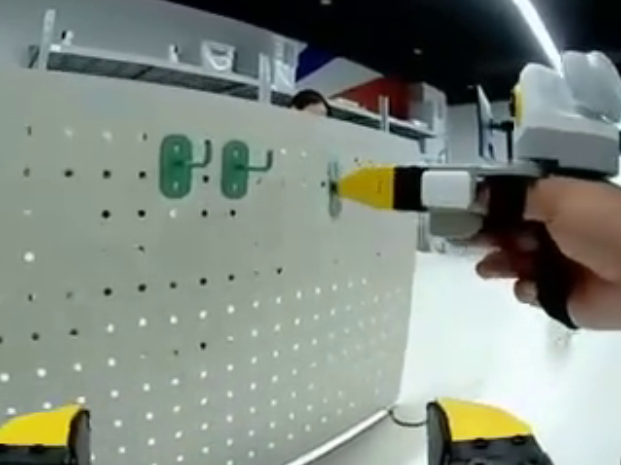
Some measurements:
Operator: From the viewpoint of this shot, is the spot at (133,131) under 10 centimetres away?
Robot: No
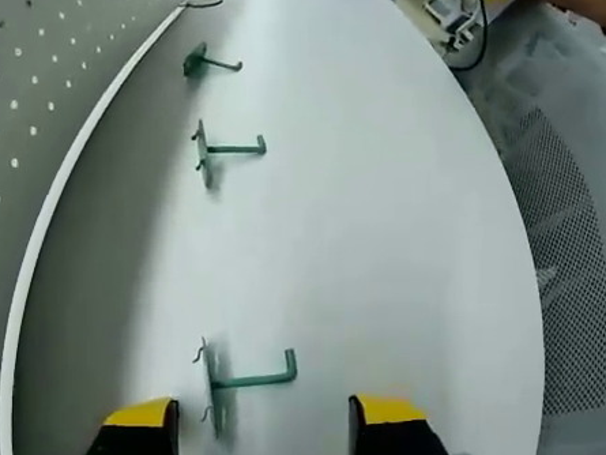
Operator: From the viewpoint of this shot, is the table at (394,206) under 10 centimetres away?
Robot: No
